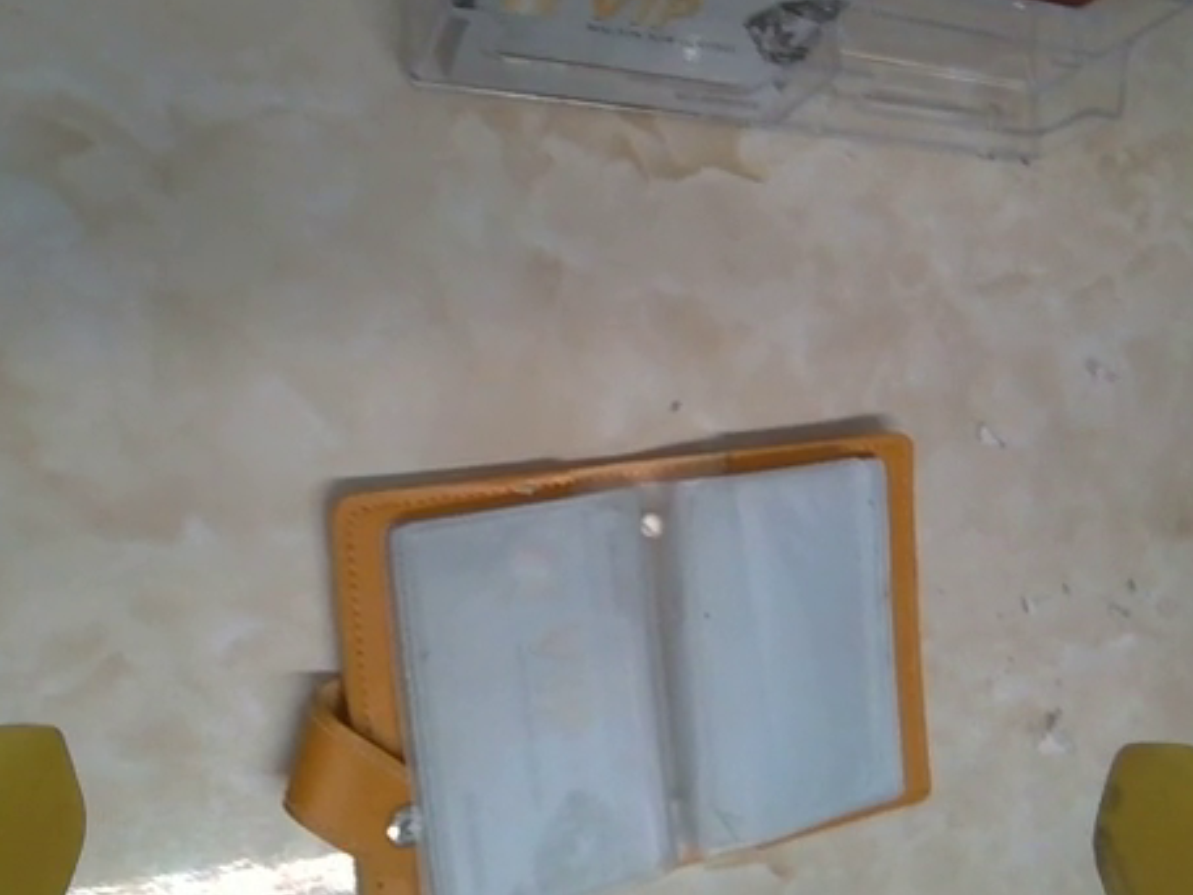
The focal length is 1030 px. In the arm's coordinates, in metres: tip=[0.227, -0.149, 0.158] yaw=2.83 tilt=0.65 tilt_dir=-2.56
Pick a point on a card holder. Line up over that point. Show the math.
Card holder: pixel (626, 671)
Where the gripper would land: (302, 590)
Error right in the picture ≈ 0.075 m
Error up in the picture ≈ -0.021 m
Picture right, in the arm's axes = (cos(yaw), sin(yaw)) = (cos(2.83), sin(2.83)) = (-0.952, 0.307)
Picture up, in the arm's axes = (-sin(yaw), cos(yaw)) = (-0.307, -0.952)
Move = error right · picture right + error up · picture up = 0.075 · (-0.952, 0.307) + (-0.021) · (-0.307, -0.952) = (-0.065, 0.043) m
Goal = tip + move = (0.227, -0.149) + (-0.065, 0.043) = (0.162, -0.106) m
Distance to move = √((-0.065)² + 0.043²) = 0.078 m
Already lined up (within 0.02 m)? 0.078 ≥ 0.02, so no
